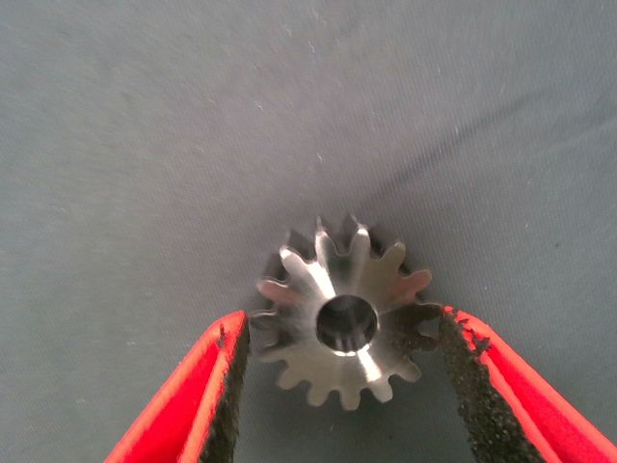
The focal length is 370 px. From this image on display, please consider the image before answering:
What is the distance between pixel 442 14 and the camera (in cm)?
11.2

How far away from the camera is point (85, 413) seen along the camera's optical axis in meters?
0.13

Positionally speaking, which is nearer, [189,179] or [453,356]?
[453,356]

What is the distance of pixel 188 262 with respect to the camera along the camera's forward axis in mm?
122

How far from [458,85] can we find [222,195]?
8.3 centimetres

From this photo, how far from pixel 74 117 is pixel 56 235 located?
3.9cm

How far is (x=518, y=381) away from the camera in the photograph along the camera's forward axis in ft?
0.22

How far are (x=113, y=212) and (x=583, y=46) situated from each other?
6.16 inches

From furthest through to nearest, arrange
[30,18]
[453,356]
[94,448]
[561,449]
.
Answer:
[94,448]
[30,18]
[453,356]
[561,449]

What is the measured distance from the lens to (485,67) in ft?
0.38

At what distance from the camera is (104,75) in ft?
0.37

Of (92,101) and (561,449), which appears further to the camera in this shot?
(92,101)

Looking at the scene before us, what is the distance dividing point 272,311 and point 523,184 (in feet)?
0.30

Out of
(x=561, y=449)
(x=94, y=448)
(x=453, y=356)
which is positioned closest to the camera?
(x=561, y=449)

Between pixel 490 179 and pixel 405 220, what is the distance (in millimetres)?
32

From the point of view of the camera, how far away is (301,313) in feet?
0.32

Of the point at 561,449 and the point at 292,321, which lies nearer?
the point at 561,449

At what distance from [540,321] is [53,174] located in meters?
0.17

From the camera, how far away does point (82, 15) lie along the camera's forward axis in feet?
0.36

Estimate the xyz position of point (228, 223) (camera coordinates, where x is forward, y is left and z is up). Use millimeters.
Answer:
(121, 28, 1)

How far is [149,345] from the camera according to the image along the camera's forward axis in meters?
0.12

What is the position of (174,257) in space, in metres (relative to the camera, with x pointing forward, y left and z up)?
(0.122, 0.046, -0.010)

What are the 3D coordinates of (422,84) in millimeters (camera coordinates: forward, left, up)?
(116, -34, 45)
